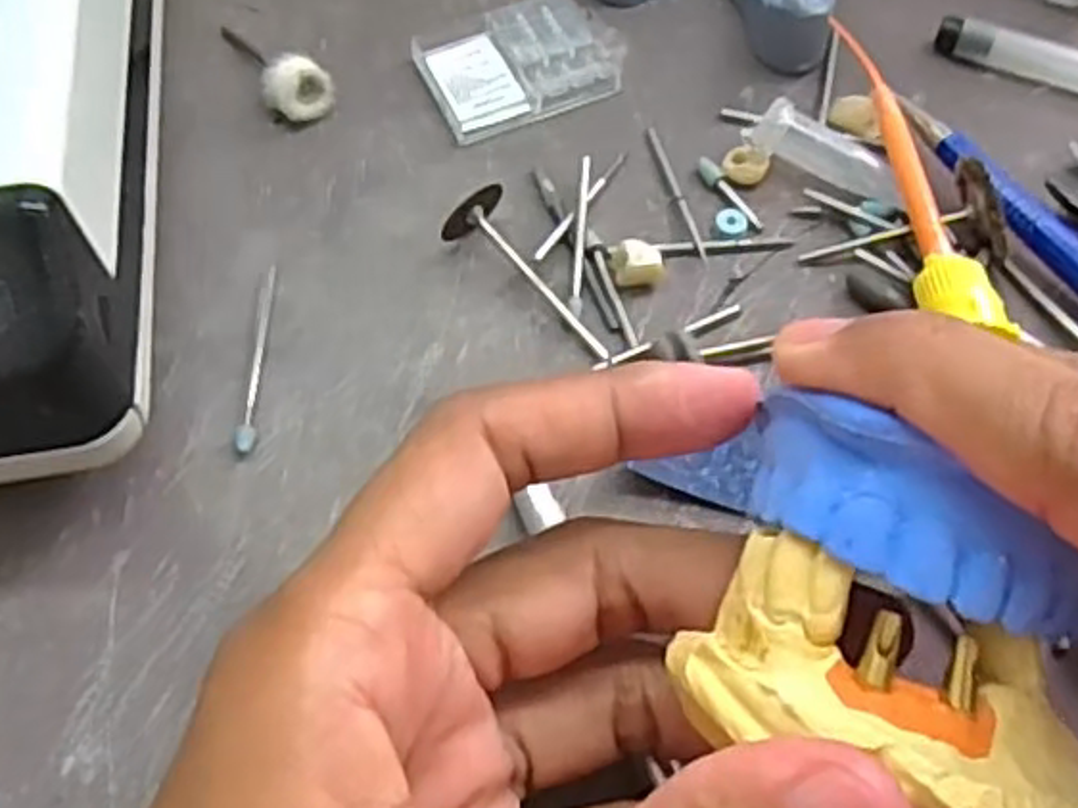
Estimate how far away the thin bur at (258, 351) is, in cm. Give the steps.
Edge pixels: (274, 265), (241, 459)
Physical span: about 4.2 cm
Apparent span = sqrt((274 - 241)^2 + (459 - 265)^2) = 197 px
Focal length: about 1120 px
Depth = focal length * physical span / apparent span = 1120 * 4.2 / 197 = 23.9 cm
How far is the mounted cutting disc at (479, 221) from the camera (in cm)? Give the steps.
Edge pixels: (484, 185), (598, 361)
Physical span: about 4.6 cm
Apparent span = sqrt((598 - 484)^2 + (361 - 185)^2) = 210 px
Depth = focal length * physical span / apparent span = 1120 * 4.6 / 210 = 24.5 cm
